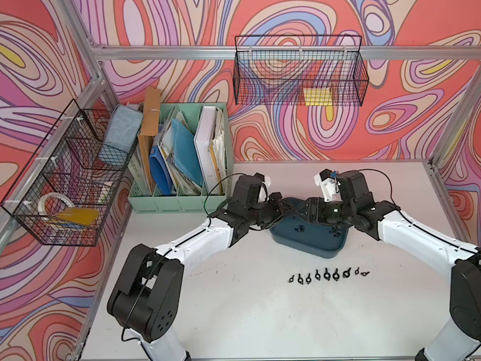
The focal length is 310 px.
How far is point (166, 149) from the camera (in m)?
0.930
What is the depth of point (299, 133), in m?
1.170
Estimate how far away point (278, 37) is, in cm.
91.0
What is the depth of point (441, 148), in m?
1.199
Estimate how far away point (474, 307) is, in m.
0.457
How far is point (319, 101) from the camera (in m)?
0.846
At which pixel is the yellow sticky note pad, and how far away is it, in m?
(323, 99), 0.844 m
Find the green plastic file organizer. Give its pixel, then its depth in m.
(186, 169), 0.969 m
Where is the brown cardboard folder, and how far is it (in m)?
(151, 125), 0.874 m
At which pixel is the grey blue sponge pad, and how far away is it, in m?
(124, 126), 0.824 m
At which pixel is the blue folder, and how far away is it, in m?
(185, 155), 0.960 m
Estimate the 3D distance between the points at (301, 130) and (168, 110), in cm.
47.9
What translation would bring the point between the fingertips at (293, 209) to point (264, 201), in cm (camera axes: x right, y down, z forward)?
-8.1, -2.5, -6.0
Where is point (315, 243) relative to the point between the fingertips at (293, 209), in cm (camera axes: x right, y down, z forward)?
7.2, 11.0, 7.3
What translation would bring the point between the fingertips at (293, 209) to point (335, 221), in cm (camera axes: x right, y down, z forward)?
9.8, 2.4, -11.4
